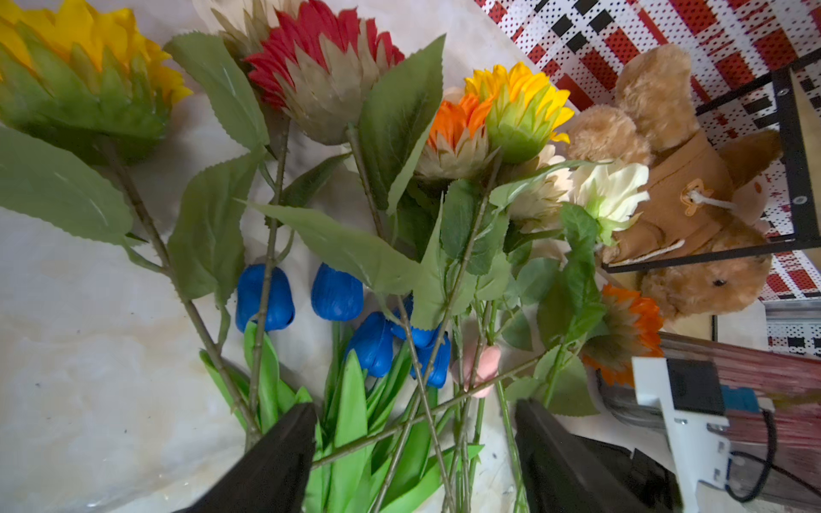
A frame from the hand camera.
(1) How far off are the gripper fingertips from the pink tulip (mm)?
Solution: About 159 millimetres straight-line.
(2) In the direction the gripper is pointing, how far off is the teddy bear (mm)?
Solution: 286 millimetres from the fingertips.
(3) For the tool to point directly at the teddy bear, does it move up or down in the camera picture?
Solution: Up, in its own frame.
(4) gripper pushed 360 millimetres where it points... still short of the orange sunflower at (634, 321)? (yes/no)
Solution: no
